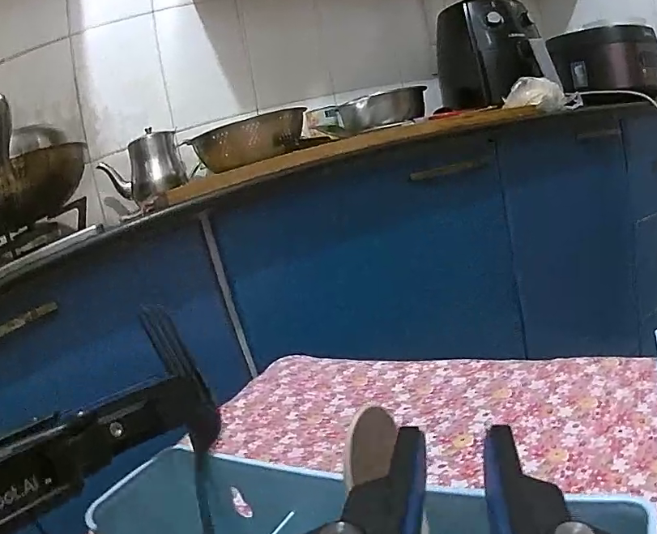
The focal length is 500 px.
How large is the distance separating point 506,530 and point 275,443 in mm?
333

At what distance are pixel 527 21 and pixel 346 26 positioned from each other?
44.8 centimetres

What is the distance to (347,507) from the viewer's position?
87 millimetres

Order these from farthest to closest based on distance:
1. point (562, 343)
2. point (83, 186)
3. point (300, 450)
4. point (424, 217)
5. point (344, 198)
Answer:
point (83, 186)
point (562, 343)
point (424, 217)
point (344, 198)
point (300, 450)

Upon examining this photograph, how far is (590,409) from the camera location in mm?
296

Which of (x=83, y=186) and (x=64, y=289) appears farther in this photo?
(x=83, y=186)

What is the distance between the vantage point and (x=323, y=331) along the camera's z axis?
2.218ft

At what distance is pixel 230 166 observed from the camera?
0.803 m

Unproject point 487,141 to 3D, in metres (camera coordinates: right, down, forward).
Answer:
(0.247, -0.206, 0.754)

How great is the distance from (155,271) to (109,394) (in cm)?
16.0

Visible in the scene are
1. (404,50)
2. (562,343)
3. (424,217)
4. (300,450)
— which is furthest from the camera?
(404,50)

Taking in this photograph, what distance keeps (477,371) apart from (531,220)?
0.501 meters

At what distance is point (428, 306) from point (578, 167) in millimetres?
424

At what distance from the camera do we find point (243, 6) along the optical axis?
1.062 meters

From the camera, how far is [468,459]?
0.963 feet

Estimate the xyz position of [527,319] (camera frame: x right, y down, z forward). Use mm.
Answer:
(354, 92, 833)

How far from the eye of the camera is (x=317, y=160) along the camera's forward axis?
2.046ft

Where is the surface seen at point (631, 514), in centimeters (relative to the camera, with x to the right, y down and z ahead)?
(7.5, 6.4, 9.8)

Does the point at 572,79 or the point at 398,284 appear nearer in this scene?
the point at 398,284

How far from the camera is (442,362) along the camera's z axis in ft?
1.416

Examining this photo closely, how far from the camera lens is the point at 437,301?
0.750 m

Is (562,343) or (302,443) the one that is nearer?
(302,443)

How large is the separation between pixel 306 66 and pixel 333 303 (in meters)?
0.708
